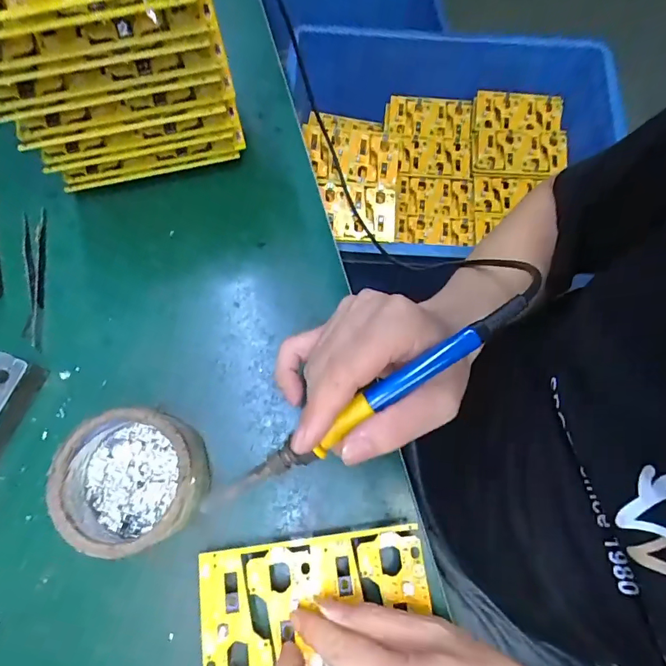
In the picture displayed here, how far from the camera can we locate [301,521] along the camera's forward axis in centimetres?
30.5

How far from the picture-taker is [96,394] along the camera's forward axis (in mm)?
325

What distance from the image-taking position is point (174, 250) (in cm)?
35.3

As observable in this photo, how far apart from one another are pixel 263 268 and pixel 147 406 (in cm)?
13.6

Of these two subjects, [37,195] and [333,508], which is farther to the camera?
[37,195]

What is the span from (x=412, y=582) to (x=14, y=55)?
0.380 metres

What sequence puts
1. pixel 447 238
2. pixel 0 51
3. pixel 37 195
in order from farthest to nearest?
pixel 447 238, pixel 37 195, pixel 0 51

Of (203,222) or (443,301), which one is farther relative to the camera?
(203,222)

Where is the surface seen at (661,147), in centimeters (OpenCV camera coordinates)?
(18.7, -10.6, 25.2)

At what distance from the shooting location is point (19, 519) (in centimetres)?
30.1

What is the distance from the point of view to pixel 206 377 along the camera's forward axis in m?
0.334

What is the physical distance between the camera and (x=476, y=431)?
1.288 feet

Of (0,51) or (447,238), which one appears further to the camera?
(447,238)

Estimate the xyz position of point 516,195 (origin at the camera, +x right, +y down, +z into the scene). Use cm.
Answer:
(29.5, -22.1, 71.2)

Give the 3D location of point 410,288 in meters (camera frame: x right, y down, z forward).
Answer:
(0.120, -0.069, 0.688)

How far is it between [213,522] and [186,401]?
0.088 m

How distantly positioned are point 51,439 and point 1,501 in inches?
1.90

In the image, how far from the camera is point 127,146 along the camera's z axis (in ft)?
1.068

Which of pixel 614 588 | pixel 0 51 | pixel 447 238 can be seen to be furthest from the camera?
pixel 447 238

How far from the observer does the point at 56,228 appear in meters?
0.358

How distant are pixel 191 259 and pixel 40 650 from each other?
0.279 m

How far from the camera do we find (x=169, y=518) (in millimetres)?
264

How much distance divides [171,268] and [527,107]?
0.683 metres
